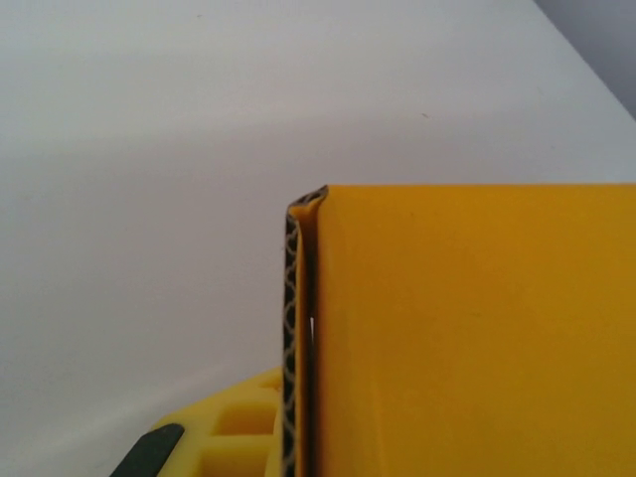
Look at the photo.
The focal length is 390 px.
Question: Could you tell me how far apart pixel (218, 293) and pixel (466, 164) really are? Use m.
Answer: 0.250

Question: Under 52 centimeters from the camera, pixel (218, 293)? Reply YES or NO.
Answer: YES

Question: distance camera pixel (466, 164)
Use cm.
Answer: 34.7

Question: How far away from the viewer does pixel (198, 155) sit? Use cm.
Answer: 25.1

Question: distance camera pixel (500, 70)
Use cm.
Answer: 44.7

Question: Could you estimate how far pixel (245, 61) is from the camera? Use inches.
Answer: 12.0

